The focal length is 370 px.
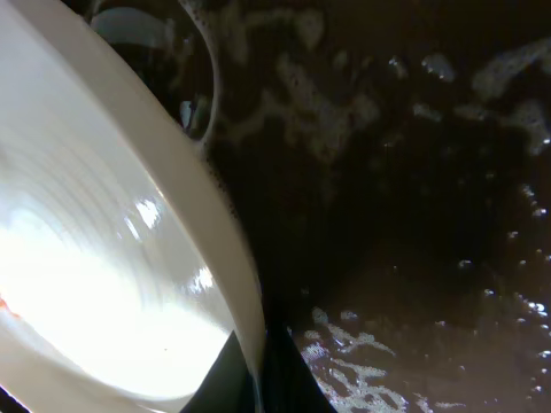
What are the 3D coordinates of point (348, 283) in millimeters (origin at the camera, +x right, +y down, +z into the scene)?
(15, 15, 75)

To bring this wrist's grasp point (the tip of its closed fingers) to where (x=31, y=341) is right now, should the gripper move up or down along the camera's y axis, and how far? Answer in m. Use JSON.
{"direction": "down", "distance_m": 0.027}

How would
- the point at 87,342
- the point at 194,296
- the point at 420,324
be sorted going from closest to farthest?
the point at 420,324 < the point at 194,296 < the point at 87,342

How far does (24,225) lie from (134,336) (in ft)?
0.172

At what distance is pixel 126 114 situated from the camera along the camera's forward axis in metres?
0.075

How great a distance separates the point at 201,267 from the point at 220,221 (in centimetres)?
1.5

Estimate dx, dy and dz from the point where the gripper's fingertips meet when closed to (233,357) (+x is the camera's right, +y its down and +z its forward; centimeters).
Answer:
(-0.4, -0.5, -2.2)

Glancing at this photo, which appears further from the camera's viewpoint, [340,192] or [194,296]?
[194,296]

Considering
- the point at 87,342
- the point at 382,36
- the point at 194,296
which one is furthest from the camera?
the point at 87,342

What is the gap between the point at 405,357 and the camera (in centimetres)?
7.8

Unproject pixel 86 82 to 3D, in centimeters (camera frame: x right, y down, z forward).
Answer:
(-3.9, -2.6, 7.5)

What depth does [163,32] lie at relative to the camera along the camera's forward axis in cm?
6.6

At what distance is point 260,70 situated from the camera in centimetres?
6.2

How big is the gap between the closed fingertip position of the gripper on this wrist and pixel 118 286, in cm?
4.8

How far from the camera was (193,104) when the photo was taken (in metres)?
0.071

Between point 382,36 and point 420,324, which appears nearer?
point 382,36

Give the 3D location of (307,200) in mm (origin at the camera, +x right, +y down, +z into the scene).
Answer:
(6, -1, 70)

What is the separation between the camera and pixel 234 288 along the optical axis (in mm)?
79

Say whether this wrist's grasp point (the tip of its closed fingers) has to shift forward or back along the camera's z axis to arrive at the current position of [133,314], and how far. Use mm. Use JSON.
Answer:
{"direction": "forward", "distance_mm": 22}

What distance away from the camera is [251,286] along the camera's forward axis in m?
0.083

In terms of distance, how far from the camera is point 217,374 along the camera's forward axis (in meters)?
0.066

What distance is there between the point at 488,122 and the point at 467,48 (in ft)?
0.033

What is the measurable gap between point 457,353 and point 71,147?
0.096 m

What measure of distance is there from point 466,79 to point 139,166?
0.062 metres

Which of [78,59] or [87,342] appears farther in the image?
[87,342]

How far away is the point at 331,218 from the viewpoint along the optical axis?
70 mm

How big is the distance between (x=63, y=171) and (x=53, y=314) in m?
0.082
